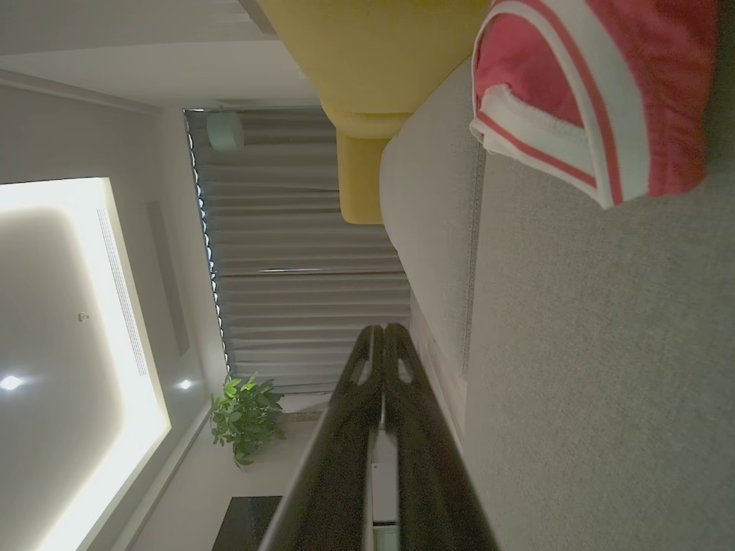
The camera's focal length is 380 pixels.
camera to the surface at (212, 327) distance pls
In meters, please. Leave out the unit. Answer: 4.02
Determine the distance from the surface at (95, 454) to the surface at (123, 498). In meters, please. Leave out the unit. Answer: 0.46
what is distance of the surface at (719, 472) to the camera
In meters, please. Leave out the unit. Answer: 0.12
